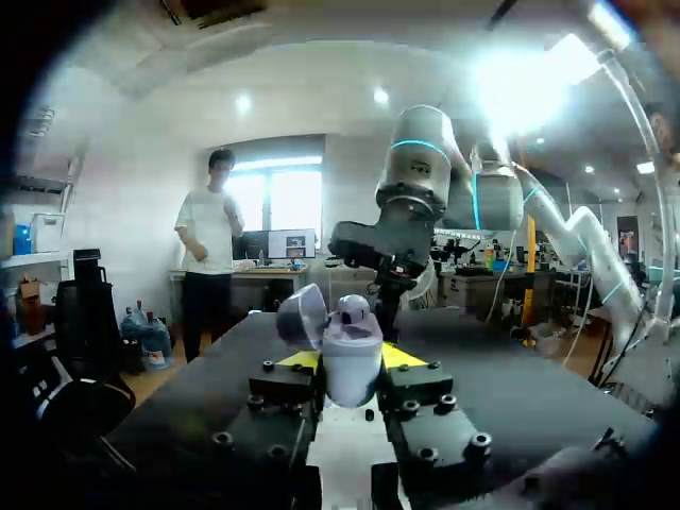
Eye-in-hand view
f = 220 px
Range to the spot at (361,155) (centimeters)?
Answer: about 287.9cm
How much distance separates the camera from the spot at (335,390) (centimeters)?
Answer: about 9.0cm
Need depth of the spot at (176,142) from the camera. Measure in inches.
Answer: about 79.4in
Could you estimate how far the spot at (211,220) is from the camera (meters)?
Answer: about 1.182m
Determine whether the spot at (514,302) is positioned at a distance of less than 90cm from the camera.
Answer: no
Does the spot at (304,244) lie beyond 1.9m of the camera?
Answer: yes
